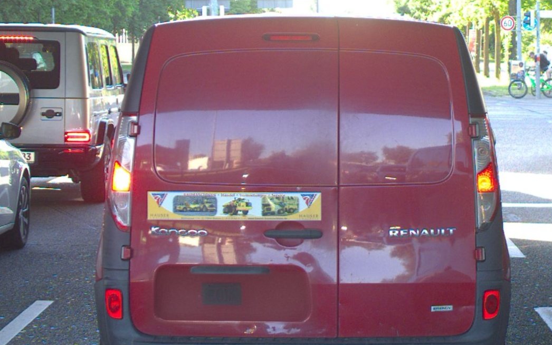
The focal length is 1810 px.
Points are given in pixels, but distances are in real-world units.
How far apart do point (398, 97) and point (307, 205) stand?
0.57 metres

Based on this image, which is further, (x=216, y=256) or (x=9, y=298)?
(x=9, y=298)

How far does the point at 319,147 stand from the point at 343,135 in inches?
4.6

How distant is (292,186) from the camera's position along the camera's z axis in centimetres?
729

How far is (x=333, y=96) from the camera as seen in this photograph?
729 centimetres

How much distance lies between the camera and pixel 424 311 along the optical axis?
729cm

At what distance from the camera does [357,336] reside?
23.9 ft

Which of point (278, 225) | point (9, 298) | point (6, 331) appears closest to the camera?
point (278, 225)

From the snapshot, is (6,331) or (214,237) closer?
(214,237)

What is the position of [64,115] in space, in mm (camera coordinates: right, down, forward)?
(-2263, -605, 19413)

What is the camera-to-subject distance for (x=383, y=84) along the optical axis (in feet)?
23.9

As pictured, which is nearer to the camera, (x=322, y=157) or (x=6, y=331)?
(x=322, y=157)

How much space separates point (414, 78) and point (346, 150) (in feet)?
1.34

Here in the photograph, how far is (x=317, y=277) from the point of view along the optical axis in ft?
23.8

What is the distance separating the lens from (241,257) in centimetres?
728

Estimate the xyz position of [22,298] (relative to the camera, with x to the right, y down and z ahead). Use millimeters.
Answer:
(-1699, 836, 12218)

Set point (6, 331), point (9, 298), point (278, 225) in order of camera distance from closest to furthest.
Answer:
1. point (278, 225)
2. point (6, 331)
3. point (9, 298)

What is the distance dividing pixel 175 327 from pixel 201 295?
0.16 m

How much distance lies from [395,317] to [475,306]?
13.1 inches

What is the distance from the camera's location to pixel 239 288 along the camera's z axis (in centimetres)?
734

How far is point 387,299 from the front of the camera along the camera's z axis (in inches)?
286

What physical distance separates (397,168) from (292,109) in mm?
484

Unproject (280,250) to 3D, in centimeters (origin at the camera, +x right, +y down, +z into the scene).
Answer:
(2, 31, 730)
